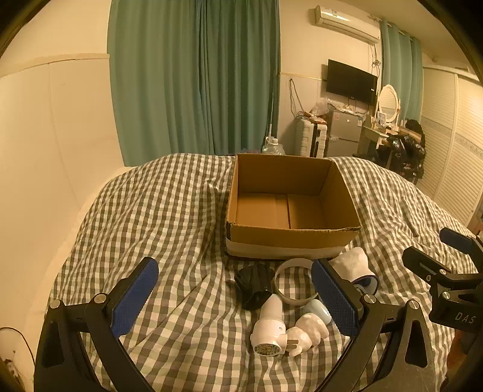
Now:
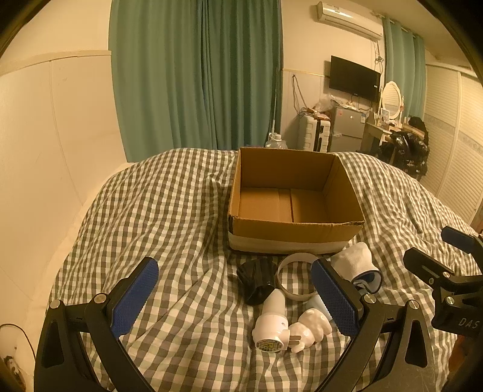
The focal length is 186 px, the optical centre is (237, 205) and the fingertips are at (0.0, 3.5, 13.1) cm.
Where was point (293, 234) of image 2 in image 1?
[290, 240]
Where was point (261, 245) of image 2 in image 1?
[258, 251]
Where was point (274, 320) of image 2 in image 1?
[271, 325]
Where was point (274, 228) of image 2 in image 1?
[271, 234]
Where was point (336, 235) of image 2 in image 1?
[332, 240]
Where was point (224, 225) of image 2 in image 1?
[221, 231]
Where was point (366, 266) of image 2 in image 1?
[363, 271]
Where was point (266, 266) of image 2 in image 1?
[263, 272]
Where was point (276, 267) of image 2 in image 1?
[274, 273]
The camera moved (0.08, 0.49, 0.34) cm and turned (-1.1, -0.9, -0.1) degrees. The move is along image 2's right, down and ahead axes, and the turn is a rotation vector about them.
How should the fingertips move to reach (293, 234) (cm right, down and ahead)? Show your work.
Same point in image 1: (290, 240)
Lens distortion: small
Corrected for the turn = (290, 240) rotated by (1.1, 0.9, 0.1) degrees = (293, 237)
Shift in y = 237 - 234 = 3 px, too small to triangulate
Depth ≈ 26.1 cm
Right of the camera ≈ 8.2 cm
Down from the camera ≈ 4.2 cm
From the fingertips = (right, down, depth) - fingertips = (8.2, 4.2, 26.1) - (0.0, 3.5, 13.1) = (8.2, 0.7, 13.0) cm
Would closing now pinch that exact spot? no
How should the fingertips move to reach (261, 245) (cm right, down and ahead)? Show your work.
Same point in image 1: (258, 251)
Lens distortion: small
Corrected for the turn = (258, 251) rotated by (1.1, 0.9, 0.1) degrees = (261, 247)
Shift in y = 247 - 245 = 2 px, too small to triangulate
Depth ≈ 28.6 cm
Right of the camera = (x - centre x) * depth / focal length = (261 - 237) * 28.6 / 186 = 3.7 cm
Down from the camera = (y - centre y) * depth / focal length = (245 - 205) * 28.6 / 186 = 6.2 cm
From the fingertips = (right, down, depth) - fingertips = (3.7, 6.2, 28.6) - (0.0, 3.5, 13.1) = (3.7, 2.7, 15.5) cm
Would closing now pinch that exact spot? no
